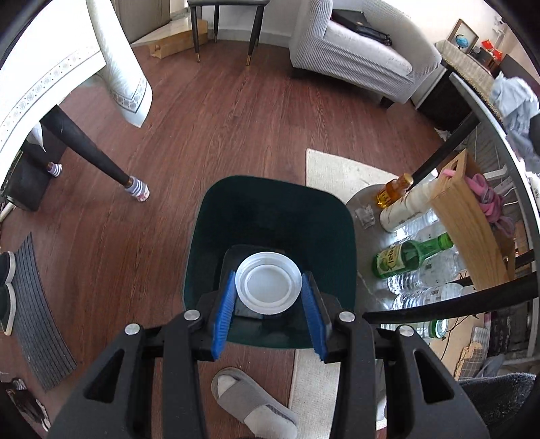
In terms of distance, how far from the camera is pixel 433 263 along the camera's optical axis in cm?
29.3

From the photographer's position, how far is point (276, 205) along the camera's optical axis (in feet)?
1.156

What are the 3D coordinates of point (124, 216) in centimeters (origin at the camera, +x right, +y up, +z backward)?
(-42.9, 2.1, -51.1)

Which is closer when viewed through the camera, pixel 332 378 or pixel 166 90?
pixel 332 378

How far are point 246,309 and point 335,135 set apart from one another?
720 mm

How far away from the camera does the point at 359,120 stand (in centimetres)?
84.6

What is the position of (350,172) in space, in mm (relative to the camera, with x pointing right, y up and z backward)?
(299, 185, -694)

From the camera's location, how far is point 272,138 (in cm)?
69.8

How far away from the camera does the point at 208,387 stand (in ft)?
1.266

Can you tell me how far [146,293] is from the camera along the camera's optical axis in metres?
0.451

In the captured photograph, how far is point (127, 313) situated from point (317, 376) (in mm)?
532

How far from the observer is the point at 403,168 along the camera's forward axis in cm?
77.8

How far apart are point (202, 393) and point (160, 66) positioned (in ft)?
4.956

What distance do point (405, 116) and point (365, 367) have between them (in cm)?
148.6

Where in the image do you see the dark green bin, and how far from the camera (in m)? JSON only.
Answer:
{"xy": [270, 216], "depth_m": 0.390}

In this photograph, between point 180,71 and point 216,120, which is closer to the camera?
point 216,120

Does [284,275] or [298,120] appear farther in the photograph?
[298,120]

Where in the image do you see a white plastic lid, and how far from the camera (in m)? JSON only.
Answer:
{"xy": [268, 283], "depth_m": 0.129}

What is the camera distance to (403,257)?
330mm
